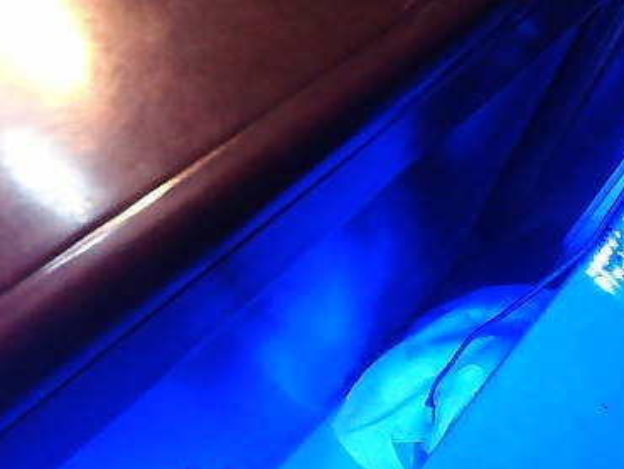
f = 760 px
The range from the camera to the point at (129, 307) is 17.6 centimetres.
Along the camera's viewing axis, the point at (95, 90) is 19.8 centimetres out.
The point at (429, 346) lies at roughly 88.5 centimetres from the camera.
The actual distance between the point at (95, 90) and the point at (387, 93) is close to 8.2 centimetres.
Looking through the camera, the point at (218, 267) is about 19.7 centimetres away.
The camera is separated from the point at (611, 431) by 45.7 centimetres.
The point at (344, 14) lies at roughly 23.0 centimetres from the camera.
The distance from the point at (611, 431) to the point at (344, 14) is 33.0 centimetres.
